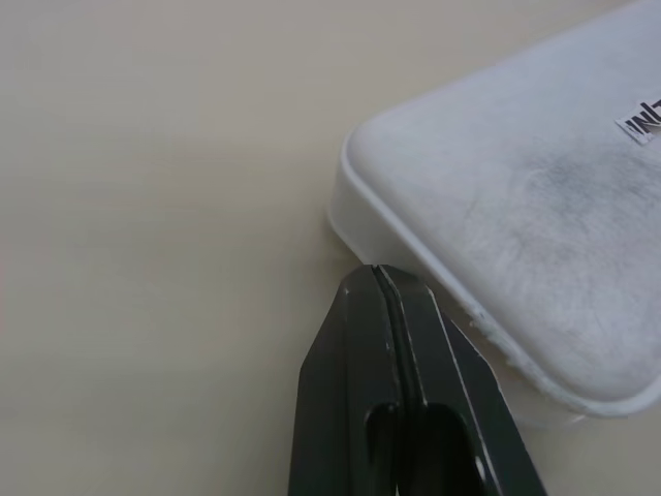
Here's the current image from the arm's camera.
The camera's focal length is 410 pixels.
**Compute the depth of the point at [486, 122] in camera coordinates. Give it in cm. Return JSON.**
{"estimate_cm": 10.1}

**Looking at this photo, what's the depth of the point at [369, 202]? Give it in cm. Return JSON.**
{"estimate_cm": 9.2}

**distance from the point at [647, 357] to the point at [341, 211]? Give it in cm. Return JSON.**
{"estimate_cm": 7.0}

**How much further from the lens than the point at [647, 357] is the point at [341, 211]? Give it in cm. Return JSON.**
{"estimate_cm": 3.0}

**How much distance lies between the point at [486, 122] and the point at [479, 267], point to point? Give it in cm. Return JSON.**
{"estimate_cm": 4.2}

**I need the actual distance from the point at [419, 154] to the point at [578, 250], not the on-screen one. Give it in cm. Return JSON.**
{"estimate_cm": 4.0}

**What distance separates the point at [479, 267] from the camera? Give it in cm. Return JSON.**
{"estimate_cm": 8.1}

**distance camera the point at [419, 154]
Give it in cm. Return JSON.**
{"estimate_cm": 9.3}

